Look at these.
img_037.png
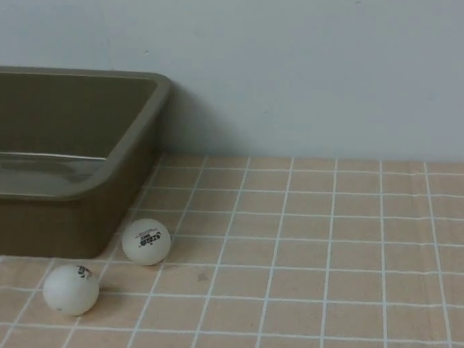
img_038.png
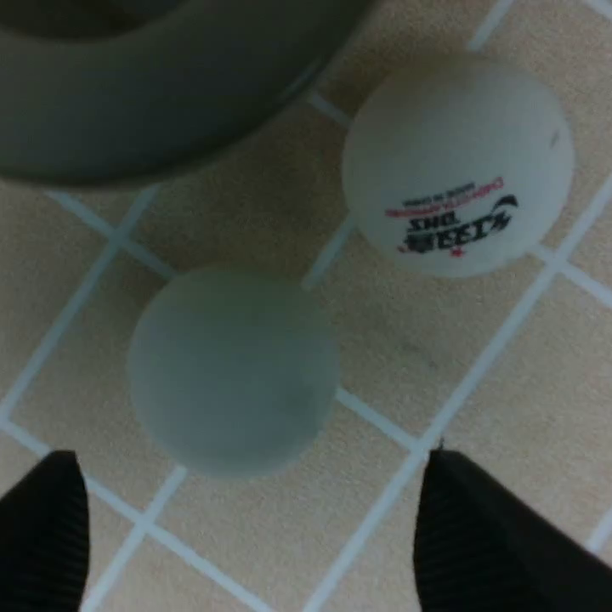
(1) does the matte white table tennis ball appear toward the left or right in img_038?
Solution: Right
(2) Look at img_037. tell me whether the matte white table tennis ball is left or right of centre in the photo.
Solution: Left
